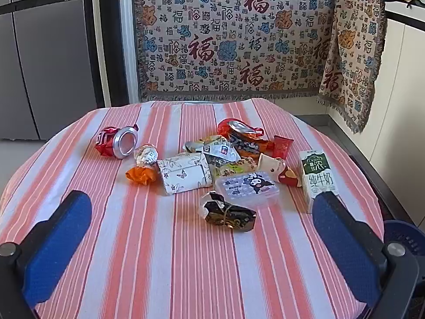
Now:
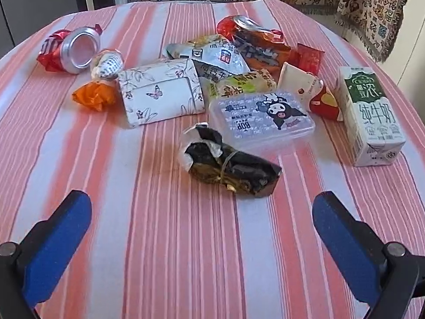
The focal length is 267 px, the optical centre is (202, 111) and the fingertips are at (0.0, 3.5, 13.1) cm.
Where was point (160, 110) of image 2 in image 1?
[185, 185]
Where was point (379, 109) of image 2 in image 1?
[322, 177]
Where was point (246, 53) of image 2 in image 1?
[237, 146]
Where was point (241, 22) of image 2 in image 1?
[234, 126]
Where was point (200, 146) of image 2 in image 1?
[212, 203]
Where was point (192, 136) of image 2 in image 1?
[207, 199]
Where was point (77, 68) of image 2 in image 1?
[123, 155]
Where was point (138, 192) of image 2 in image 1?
[175, 232]
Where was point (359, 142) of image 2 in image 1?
[308, 198]
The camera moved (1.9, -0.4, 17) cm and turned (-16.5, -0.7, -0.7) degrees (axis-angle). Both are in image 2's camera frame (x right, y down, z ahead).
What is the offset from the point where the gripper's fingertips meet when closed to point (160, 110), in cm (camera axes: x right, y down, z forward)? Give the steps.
Same point in image 1: (185, 185)
Lens distortion: small
Without the rotation = (185, 185) rotated by (16.5, 0.7, 0.7) degrees = (188, 106)
Shift in x = 188 - 160 = 28 px
Pixels from centre = 188 - 202 = -14 px
Depth = (focal length * move right - pixels from centre * move ahead) / shift = (267 * 1.9 - (-14) * 17) / 28 = (507.3 - (-238)) / 28 = 745.3 / 28 = 26.6 cm
Right of the camera = (x - centre x) * depth / focal length = (160 - 202) * 26.6 / 267 = -4.2 cm
Down from the camera = (y - centre y) * depth / focal length = (110 - 111) * 26.6 / 267 = -0.1 cm
Offset = (right, down, depth) - fingertips = (-4.2, -0.1, 26.6) - (0.0, 3.5, 13.1) = (-4.2, -3.6, 13.5) cm
Would the fingertips close on that exact spot? no
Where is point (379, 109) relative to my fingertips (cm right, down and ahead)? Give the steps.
Same point in image 1: (322, 177)
Lens distortion: too large to triangulate
Depth by eye ≈ 22.8 cm
Right of the camera ≈ 18.1 cm
Down from the camera ≈ -0.2 cm
Offset = (right, down, depth) - fingertips = (18.1, -0.2, 22.8) - (0.0, 3.5, 13.1) = (18.1, -3.7, 9.7) cm
Would the fingertips close on that exact spot? no
